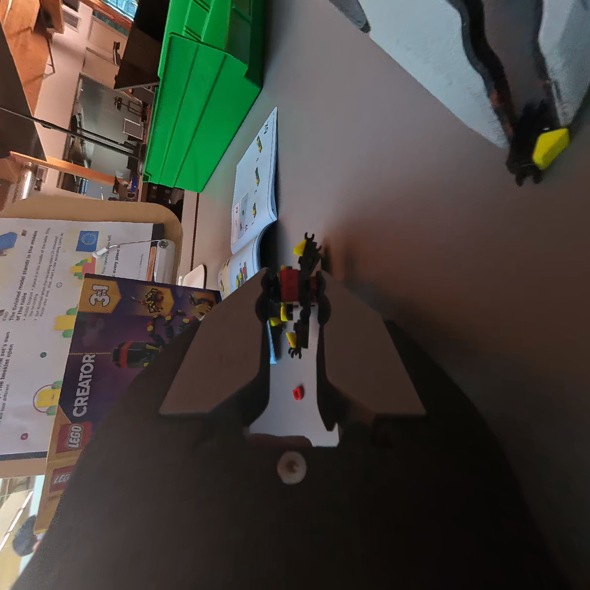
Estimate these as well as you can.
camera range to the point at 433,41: 0.076 metres
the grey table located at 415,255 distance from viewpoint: 0.116 metres
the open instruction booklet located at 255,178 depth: 0.277 metres
